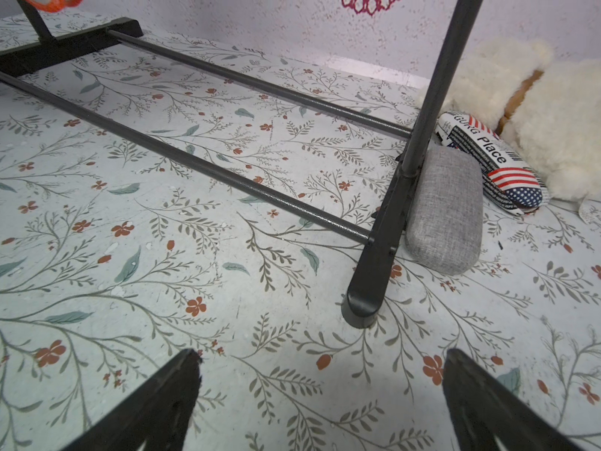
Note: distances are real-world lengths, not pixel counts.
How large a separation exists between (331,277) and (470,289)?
0.124 m

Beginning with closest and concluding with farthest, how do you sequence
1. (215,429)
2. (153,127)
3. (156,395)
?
(156,395) < (215,429) < (153,127)

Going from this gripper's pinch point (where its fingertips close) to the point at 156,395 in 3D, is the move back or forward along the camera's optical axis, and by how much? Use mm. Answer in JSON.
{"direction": "back", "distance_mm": 21}

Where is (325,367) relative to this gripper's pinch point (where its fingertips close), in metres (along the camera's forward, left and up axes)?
(0.080, -0.009, -0.042)

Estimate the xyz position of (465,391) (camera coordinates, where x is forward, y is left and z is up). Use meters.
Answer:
(0.077, -0.053, -0.049)

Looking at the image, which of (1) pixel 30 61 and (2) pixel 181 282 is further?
(1) pixel 30 61

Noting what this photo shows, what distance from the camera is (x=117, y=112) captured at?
0.359m

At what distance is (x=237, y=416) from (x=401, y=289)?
146 millimetres

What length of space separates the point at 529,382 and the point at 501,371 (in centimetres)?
1.9

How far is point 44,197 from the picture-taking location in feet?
0.860

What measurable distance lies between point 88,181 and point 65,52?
1.065 feet

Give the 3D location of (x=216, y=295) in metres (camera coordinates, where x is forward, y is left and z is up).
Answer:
(0.206, 0.065, -0.051)

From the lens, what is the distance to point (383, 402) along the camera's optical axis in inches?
6.42

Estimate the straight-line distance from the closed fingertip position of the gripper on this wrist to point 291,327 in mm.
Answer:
99

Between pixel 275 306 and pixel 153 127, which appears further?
pixel 153 127

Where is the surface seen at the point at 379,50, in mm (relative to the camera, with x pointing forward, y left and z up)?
(477, -157, 321)

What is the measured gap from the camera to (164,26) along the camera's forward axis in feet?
1.945

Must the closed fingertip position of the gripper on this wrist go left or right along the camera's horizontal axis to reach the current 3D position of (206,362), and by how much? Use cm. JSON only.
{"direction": "left", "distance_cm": 7.1}

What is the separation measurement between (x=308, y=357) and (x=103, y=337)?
0.141 metres

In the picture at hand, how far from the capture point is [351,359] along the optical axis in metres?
0.178

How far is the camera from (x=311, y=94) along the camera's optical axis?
0.417 metres

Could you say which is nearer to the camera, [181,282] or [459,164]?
[181,282]

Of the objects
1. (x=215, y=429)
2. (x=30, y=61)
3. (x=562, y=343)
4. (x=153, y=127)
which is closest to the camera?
(x=215, y=429)

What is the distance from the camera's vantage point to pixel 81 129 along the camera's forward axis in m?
0.331

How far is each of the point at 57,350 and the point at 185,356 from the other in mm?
155

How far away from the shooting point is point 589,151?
0.226m

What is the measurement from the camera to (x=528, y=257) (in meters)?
0.231
